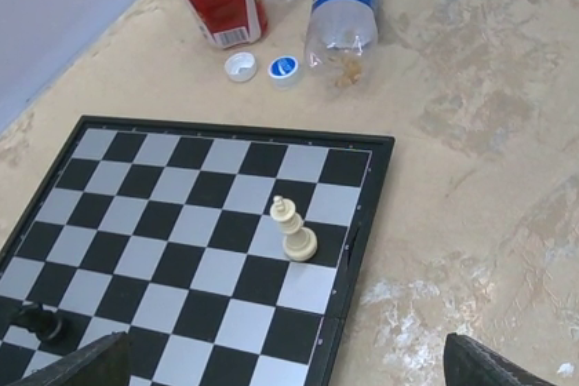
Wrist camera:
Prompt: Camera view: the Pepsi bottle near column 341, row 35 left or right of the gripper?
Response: right

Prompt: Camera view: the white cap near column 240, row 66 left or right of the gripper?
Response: left

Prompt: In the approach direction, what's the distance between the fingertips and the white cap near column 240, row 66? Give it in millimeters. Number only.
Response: 415

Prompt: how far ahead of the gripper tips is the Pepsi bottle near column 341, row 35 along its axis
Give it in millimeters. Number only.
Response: 369

